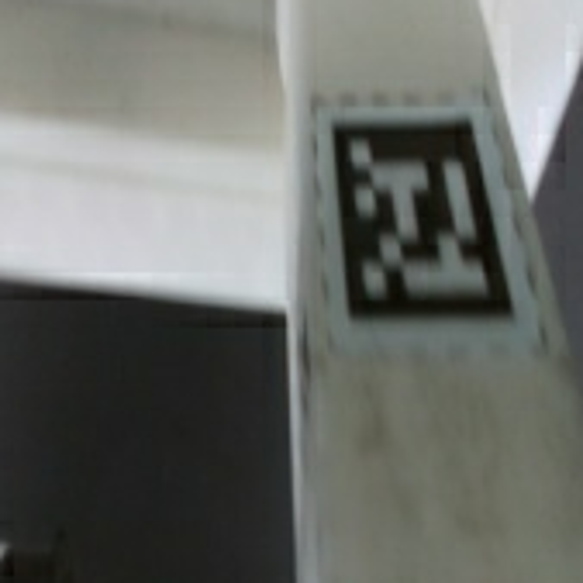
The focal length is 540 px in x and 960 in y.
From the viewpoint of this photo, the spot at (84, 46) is 13 centimeters away.
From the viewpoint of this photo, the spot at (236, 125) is 13 centimeters away.
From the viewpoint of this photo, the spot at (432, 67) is 8 centimeters away.
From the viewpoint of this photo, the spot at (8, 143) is 12 centimeters away.
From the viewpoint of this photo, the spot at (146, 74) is 13 centimeters away.
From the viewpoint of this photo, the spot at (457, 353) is 7 centimeters away.
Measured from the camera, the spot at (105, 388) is 21 centimeters away.
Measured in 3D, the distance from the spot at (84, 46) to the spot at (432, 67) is 9 centimeters.
